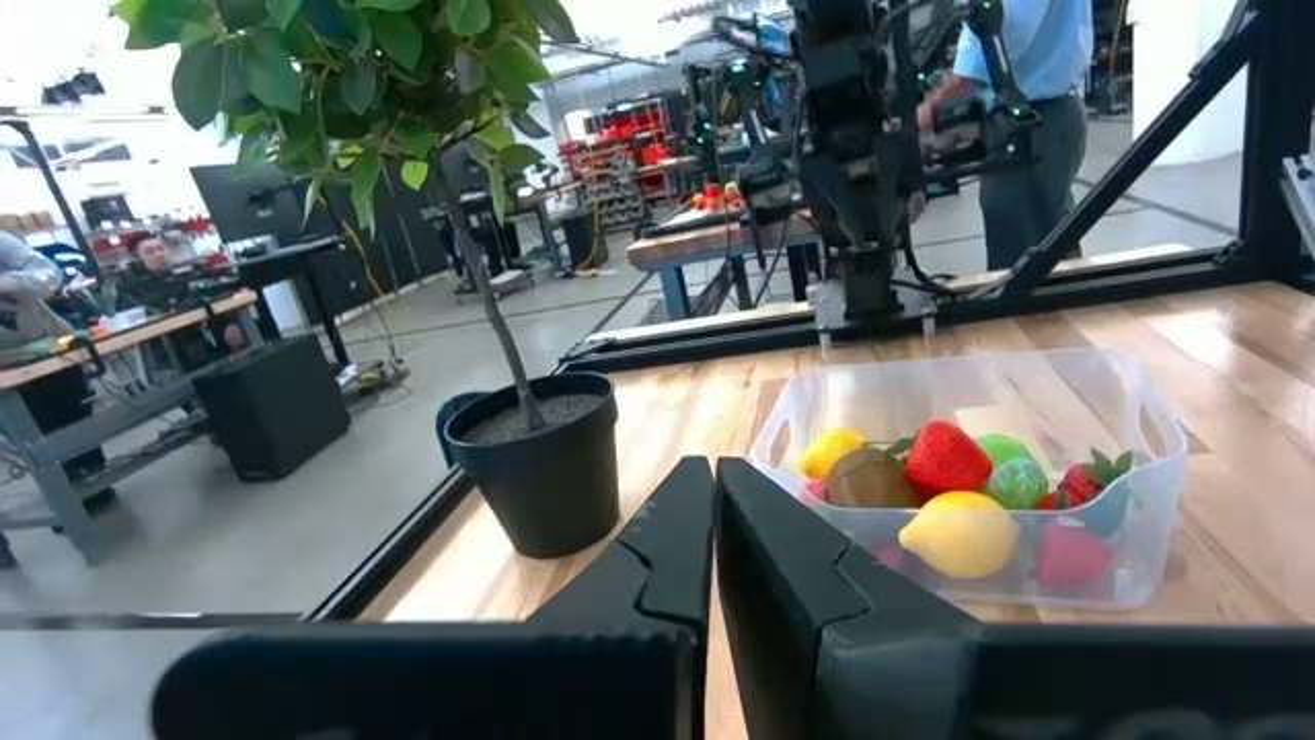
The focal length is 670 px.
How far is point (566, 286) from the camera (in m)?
4.984
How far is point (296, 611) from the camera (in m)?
2.027
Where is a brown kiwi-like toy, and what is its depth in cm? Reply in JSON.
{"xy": [870, 484], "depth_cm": 36.1}
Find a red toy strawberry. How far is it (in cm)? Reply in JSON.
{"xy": [948, 465], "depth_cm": 35.1}
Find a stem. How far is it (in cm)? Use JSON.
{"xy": [481, 278], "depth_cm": 43.1}
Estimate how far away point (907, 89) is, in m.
0.484
